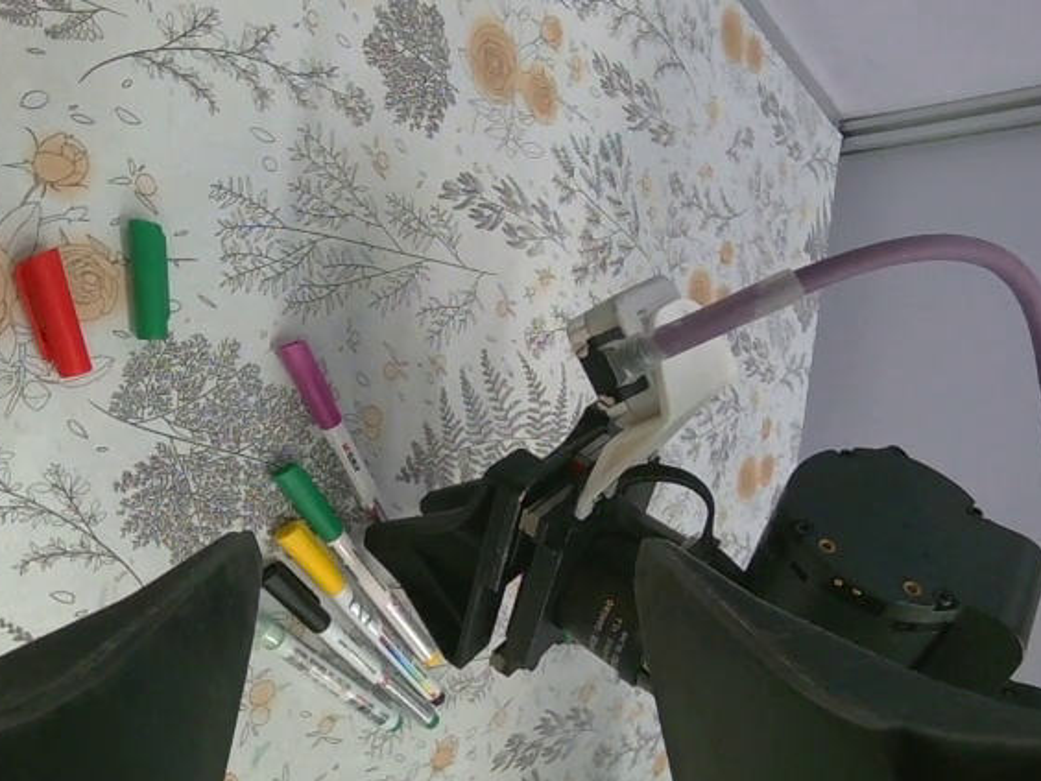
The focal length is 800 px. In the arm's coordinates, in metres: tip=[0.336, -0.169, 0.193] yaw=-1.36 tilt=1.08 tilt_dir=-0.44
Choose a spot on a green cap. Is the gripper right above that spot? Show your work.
Green cap: at (294, 480)
Spot straight below the gripper: (57, 472)
Offset right in the picture ≈ 0.091 m
Offset up in the picture ≈ -0.010 m
Picture right, in the arm's axes = (cos(yaw), sin(yaw)) = (cos(-1.36), sin(-1.36)) = (0.209, -0.978)
Picture up, in the arm's axes = (-sin(yaw), cos(yaw)) = (0.978, 0.209)
Move = offset right × picture right + offset up × picture up = 0.091 × (0.209, -0.978) + (-0.010) × (0.978, 0.209) = (0.009, -0.091) m
Goal = tip + move = (0.336, -0.169) + (0.009, -0.091) = (0.345, -0.260) m
Length of the move = √(0.009² + (-0.091)²) = 0.091 m
Lined up (within 0.02 m)? 0.091 ≥ 0.02, so no
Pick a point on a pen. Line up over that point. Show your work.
Pen: at (283, 586)
Spot straight below the gripper: (57, 472)
Offset right in the picture ≈ 0.085 m
Offset up in the picture ≈ -0.055 m
Picture right, in the arm's axes = (cos(yaw), sin(yaw)) = (cos(-1.36), sin(-1.36)) = (0.209, -0.978)
Picture up, in the arm's axes = (-sin(yaw), cos(yaw)) = (0.978, 0.209)
Move = offset right × picture right + offset up × picture up = 0.085 × (0.209, -0.978) + (-0.055) × (0.978, 0.209) = (-0.036, -0.095) m
Goal = tip + move = (0.336, -0.169) + (-0.036, -0.095) = (0.300, -0.264) m
Length of the move = √((-0.036)² + (-0.095)²) = 0.102 m
Already lined up (within 0.02 m)? 0.102 ≥ 0.02, so no
